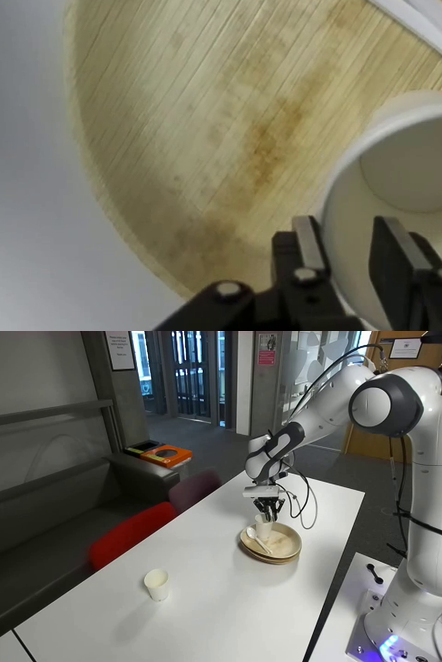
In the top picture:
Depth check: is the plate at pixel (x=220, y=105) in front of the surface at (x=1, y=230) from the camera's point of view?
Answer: Yes
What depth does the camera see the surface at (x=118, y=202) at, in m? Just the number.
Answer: 0.258
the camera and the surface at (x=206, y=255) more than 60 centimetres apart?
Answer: No
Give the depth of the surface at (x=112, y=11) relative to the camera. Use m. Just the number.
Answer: 0.241
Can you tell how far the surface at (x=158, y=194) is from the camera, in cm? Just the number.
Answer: 26.7
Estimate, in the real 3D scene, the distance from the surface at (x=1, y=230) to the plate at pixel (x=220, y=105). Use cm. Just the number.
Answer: 18.8
